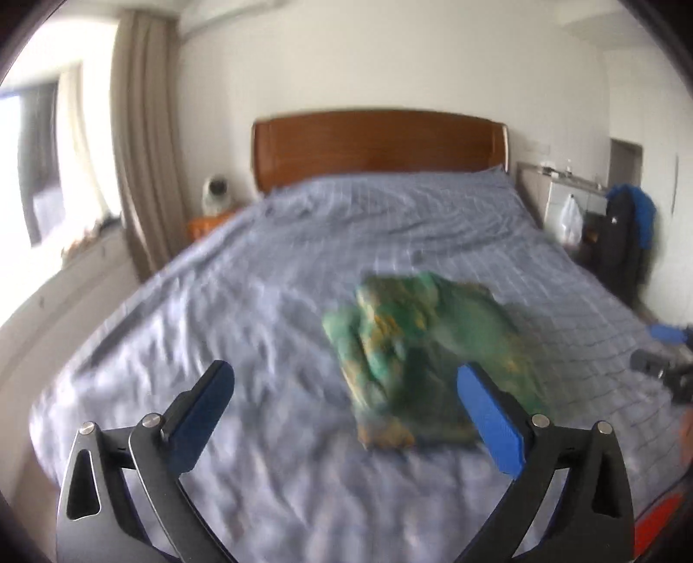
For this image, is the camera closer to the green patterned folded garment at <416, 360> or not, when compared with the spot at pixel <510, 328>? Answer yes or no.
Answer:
Yes.
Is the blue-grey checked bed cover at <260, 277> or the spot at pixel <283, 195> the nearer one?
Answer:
The blue-grey checked bed cover at <260, 277> is in front.
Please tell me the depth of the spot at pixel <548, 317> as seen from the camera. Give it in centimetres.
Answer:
The camera is 51.2 cm from the spot at pixel <548, 317>.
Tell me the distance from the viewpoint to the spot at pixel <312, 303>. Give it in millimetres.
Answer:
Estimated at 631 mm.
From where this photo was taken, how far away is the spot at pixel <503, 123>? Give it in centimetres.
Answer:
Around 144.7 cm.
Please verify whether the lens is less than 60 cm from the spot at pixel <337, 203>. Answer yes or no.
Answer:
No.
